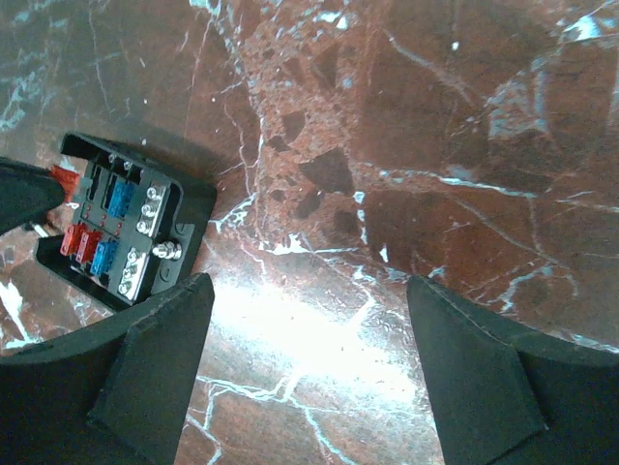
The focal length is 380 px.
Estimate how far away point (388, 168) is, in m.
0.191
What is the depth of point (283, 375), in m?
0.218
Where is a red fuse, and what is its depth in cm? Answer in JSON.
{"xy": [72, 239], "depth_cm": 21.6}
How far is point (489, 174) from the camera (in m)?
0.176
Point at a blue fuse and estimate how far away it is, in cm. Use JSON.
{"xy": [106, 249], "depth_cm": 21.6}
